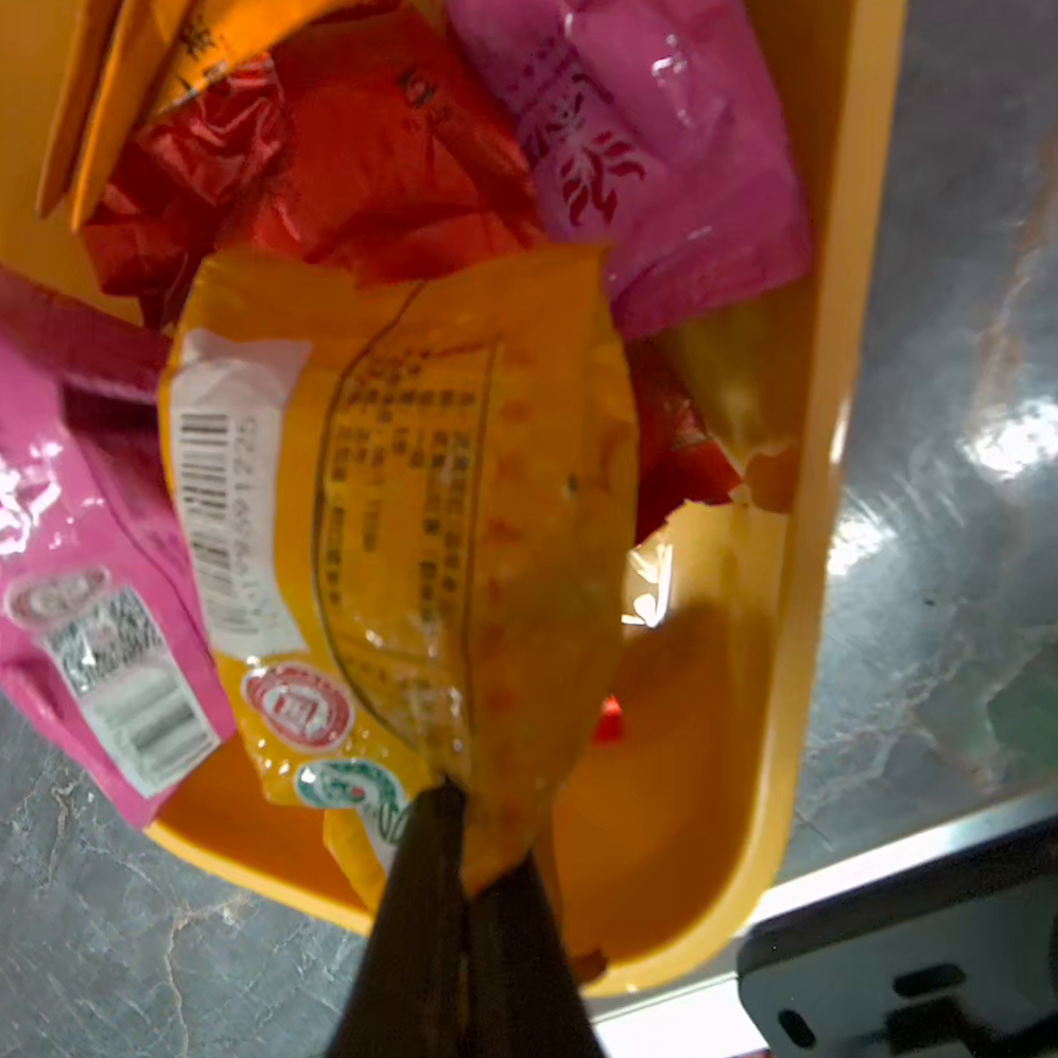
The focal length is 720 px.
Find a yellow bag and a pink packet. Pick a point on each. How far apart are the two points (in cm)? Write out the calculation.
Yellow bag: at (397, 440), depth ≈ 7.2 cm
Pink packet: at (15, 378), depth ≈ 9.7 cm
Difference across the image ≈ 5.5 cm
Depth difference = 9.7 - 7.2 = 2.5 cm
Total distance = √(difference across the image² + depth difference²) = √(5.5² + 2.5²) = 6.0 cm
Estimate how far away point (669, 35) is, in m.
0.102
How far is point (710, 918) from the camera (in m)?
0.122
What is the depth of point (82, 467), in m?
0.098
